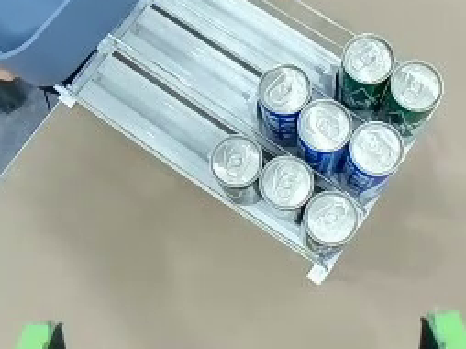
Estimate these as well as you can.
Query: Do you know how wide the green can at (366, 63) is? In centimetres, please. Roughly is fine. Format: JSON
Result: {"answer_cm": 5}
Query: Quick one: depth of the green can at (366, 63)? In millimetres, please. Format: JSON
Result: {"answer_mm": 624}
